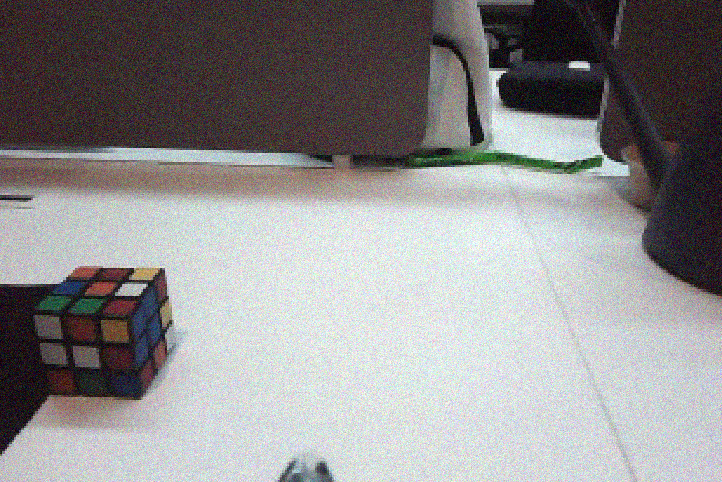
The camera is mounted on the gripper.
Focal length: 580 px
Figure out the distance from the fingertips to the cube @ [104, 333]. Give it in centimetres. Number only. 27.6
